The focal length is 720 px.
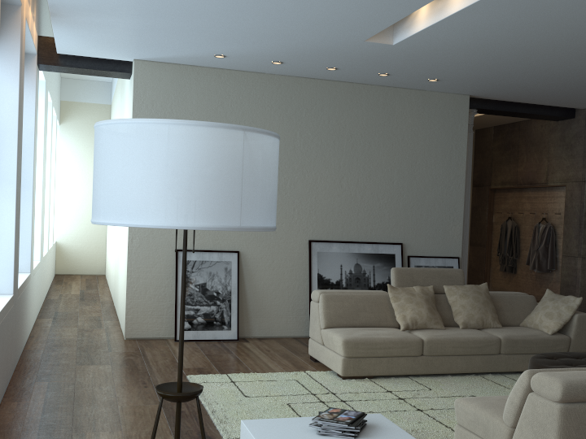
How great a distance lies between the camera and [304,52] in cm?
704

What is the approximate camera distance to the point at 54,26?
6548 mm

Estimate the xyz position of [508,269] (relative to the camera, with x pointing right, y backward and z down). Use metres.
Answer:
(3.34, -11.04, 0.77)

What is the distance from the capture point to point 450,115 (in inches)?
347

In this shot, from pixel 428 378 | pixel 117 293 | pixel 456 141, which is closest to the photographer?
pixel 428 378

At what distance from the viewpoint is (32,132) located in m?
7.79

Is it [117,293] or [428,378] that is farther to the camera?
[117,293]

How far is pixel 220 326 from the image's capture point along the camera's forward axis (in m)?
7.93

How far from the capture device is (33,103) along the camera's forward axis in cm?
779

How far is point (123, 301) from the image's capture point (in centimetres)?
829

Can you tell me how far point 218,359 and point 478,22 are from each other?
151 inches

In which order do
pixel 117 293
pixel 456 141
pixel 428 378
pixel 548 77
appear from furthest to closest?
pixel 117 293 → pixel 456 141 → pixel 548 77 → pixel 428 378

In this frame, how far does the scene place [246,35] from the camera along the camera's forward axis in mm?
6491

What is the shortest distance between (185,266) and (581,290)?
788 cm

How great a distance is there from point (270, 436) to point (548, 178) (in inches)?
294

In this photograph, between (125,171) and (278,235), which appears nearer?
(125,171)

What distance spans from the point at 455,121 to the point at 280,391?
4581 millimetres

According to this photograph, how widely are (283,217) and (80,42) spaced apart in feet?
9.22

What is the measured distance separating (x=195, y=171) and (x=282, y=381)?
3.88 m

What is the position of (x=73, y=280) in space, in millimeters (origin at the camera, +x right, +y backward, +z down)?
(-4144, -13806, 1151)

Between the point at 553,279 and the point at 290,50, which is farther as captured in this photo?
the point at 553,279

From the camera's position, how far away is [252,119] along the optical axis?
8.14 meters

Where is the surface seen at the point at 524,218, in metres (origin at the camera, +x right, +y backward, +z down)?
(3.52, -10.86, -0.02)
